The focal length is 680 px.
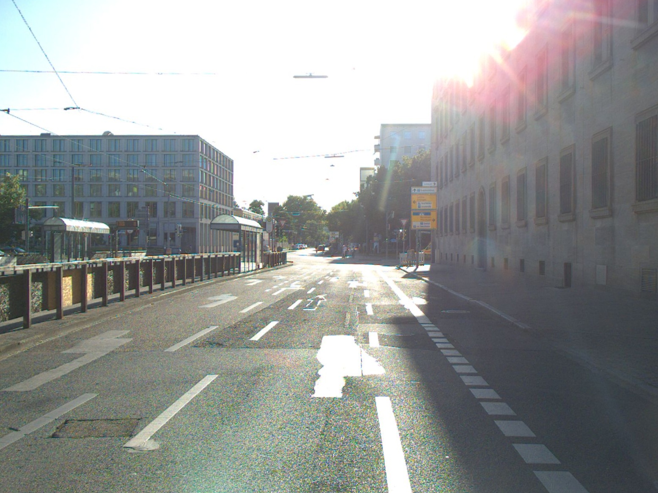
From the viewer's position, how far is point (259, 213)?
45804 mm

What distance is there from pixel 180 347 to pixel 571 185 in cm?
1724

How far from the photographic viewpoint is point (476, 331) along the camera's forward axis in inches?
504

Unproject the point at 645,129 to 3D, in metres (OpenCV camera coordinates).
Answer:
(7.95, -2.82, 17.14)

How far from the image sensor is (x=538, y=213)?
89.7ft

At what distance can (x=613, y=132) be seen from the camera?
19.6m

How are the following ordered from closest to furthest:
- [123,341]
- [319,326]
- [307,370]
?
[307,370], [123,341], [319,326]

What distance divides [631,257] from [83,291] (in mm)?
13848

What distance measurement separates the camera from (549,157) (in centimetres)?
2619

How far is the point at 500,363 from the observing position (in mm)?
9292

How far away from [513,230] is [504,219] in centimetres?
166

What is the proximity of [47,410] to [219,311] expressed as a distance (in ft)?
32.4

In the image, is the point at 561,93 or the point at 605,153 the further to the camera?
the point at 561,93

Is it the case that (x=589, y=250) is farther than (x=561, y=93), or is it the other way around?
(x=561, y=93)

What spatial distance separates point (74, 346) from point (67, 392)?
11.1 feet

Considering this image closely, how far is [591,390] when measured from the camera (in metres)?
7.51

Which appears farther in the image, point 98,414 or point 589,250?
point 589,250

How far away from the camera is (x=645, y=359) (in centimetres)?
955

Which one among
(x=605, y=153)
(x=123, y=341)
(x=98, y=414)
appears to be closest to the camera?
(x=98, y=414)

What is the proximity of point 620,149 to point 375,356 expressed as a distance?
12.7 meters

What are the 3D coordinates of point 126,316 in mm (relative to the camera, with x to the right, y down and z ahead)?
(-4503, 1484, 15210)

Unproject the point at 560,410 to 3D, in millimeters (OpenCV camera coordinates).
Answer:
(2248, 1520, 6618)

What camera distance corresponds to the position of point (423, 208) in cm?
5301
